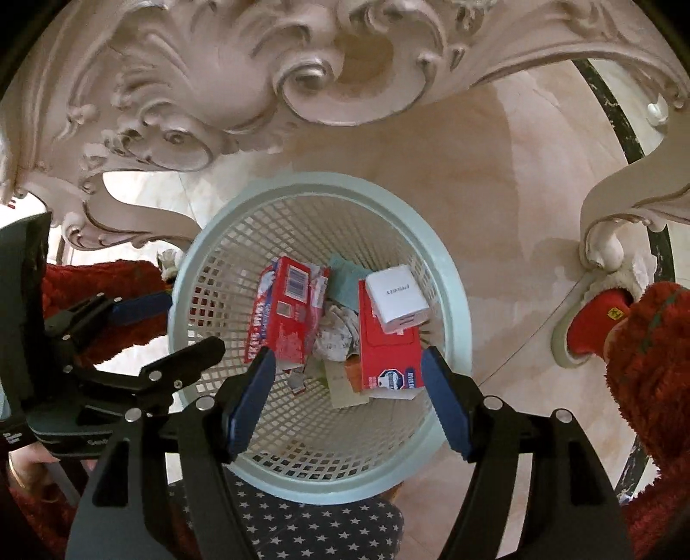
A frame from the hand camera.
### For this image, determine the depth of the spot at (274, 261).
Estimated at 26.4 centimetres.

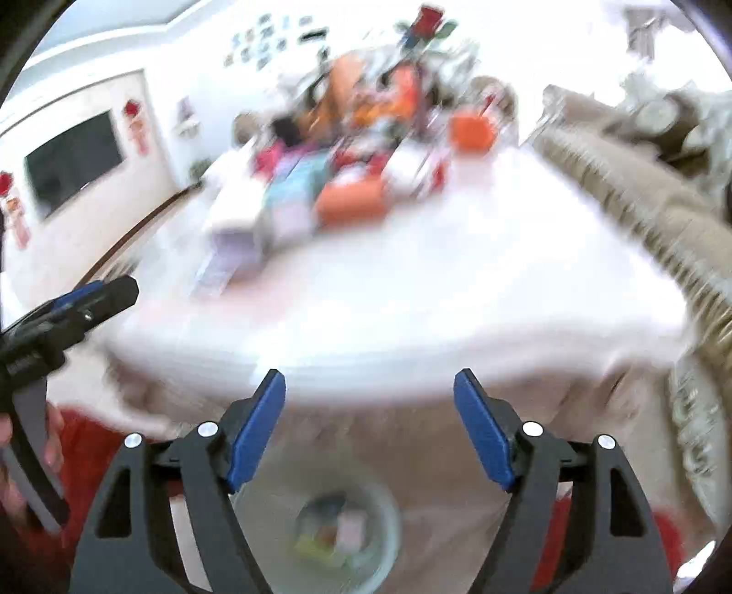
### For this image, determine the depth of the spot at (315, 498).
Estimated at 38.8 centimetres.

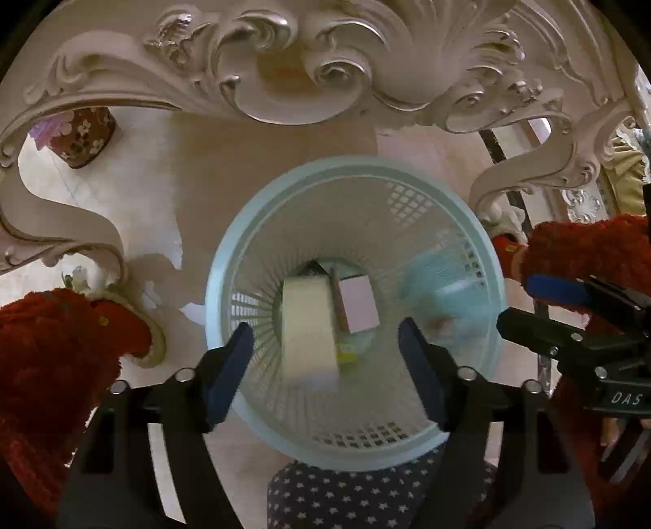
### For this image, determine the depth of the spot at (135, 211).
Estimated at 35.5 centimetres.

